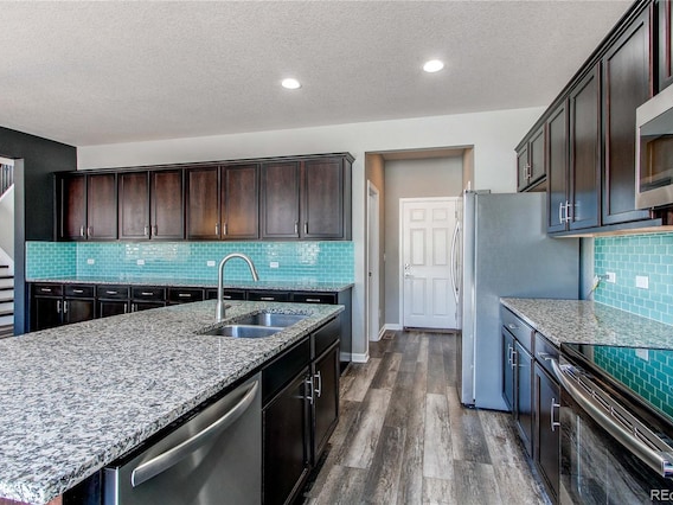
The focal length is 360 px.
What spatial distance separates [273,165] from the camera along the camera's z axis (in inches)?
159

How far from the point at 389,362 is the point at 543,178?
2.44 metres

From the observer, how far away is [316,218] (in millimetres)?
3917

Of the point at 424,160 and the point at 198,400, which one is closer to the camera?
the point at 198,400

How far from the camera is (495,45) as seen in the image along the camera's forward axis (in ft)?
8.13

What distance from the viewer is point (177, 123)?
4187 millimetres

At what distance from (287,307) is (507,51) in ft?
7.73

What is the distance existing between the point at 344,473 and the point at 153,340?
132 centimetres

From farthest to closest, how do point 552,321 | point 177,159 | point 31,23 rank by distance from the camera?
point 177,159 → point 31,23 → point 552,321

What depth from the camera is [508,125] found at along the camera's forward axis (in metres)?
3.69

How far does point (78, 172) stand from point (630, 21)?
5.63 m

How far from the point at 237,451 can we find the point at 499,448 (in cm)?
187

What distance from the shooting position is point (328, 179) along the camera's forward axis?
152 inches

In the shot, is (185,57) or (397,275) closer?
(185,57)

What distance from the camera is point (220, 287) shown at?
1.92 meters

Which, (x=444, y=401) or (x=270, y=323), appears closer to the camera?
(x=270, y=323)

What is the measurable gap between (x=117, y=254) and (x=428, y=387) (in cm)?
439

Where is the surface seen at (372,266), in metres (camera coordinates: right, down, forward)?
(0.49, 0.18, 4.90)

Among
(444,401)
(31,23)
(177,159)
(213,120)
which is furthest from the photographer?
(177,159)

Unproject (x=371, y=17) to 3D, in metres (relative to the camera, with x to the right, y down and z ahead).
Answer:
(0.21, -1.42, 2.20)

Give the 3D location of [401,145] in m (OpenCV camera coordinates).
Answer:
(0.72, -1.19, 4.02)

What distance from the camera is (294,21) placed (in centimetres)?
225

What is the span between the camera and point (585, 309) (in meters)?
2.28
